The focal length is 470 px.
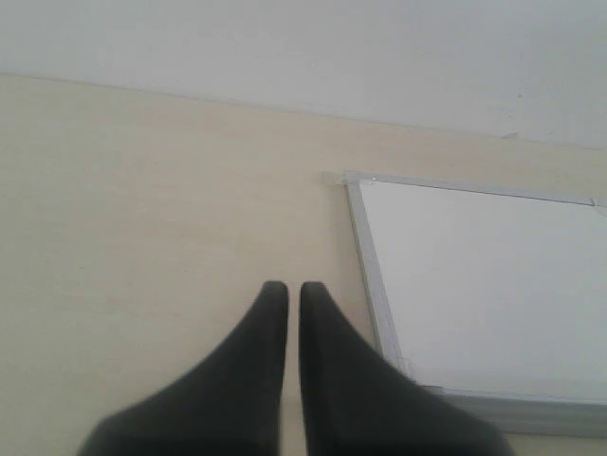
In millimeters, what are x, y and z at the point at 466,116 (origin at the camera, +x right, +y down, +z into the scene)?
(230, -126, 656)

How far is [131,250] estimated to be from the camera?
15.31 inches

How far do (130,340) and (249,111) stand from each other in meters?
0.388

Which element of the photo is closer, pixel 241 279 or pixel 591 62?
pixel 241 279

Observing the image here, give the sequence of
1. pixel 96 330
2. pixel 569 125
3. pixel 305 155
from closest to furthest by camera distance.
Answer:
pixel 96 330 → pixel 305 155 → pixel 569 125

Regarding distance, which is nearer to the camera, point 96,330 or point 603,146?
point 96,330

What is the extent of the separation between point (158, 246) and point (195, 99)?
0.306 meters

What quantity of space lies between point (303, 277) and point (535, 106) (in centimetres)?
45.5

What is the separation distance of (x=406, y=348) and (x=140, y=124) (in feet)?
1.320

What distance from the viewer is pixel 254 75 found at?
623mm

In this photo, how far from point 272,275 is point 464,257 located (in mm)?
184

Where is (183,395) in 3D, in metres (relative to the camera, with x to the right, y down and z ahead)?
(-0.017, 0.028, 0.069)

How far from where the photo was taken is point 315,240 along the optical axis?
1.412 feet

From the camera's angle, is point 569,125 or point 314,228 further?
point 569,125

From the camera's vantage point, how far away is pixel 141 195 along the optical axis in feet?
1.480

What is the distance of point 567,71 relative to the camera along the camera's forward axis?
0.618 m

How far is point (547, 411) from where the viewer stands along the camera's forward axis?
31.5cm

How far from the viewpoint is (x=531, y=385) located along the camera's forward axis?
333 millimetres

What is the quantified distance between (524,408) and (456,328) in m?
0.071

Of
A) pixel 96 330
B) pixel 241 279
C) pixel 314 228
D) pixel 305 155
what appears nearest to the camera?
pixel 96 330

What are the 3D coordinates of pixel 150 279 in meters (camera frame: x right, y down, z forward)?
(-0.118, 0.057, 0.365)

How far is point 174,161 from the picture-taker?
1.669ft

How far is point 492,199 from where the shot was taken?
20.94 inches
